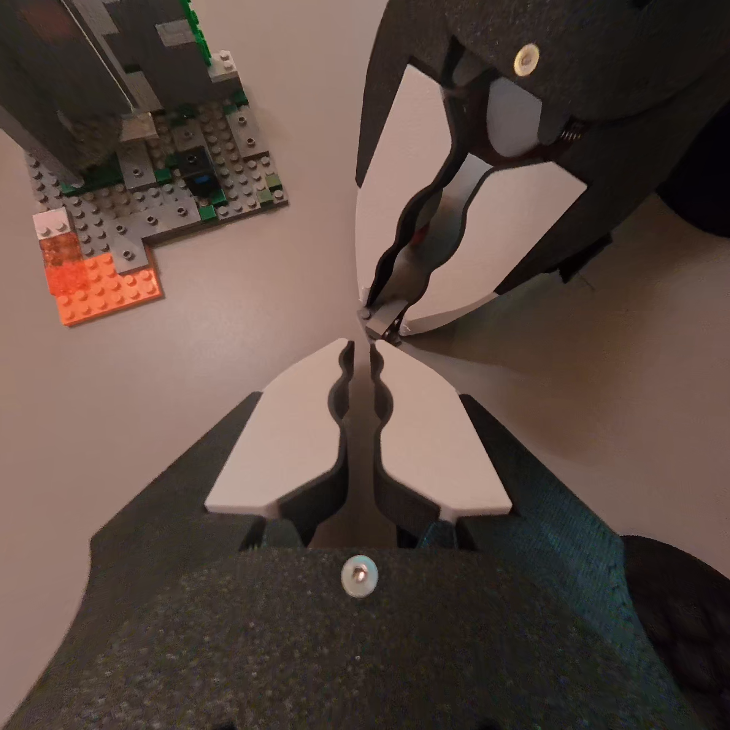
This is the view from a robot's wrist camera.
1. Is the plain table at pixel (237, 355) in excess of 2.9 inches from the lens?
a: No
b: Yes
b: Yes
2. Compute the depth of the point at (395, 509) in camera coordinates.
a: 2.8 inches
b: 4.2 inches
a: 2.8 inches
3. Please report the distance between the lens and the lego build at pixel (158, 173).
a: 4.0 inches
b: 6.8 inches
b: 6.8 inches
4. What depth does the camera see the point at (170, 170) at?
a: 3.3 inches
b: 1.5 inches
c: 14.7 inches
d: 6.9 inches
d: 6.9 inches
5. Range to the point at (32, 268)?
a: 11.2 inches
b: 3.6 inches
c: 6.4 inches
c: 6.4 inches
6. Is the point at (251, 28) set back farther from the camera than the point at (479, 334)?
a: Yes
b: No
a: Yes
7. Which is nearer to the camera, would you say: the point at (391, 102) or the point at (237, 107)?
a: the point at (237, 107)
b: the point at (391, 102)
b: the point at (391, 102)
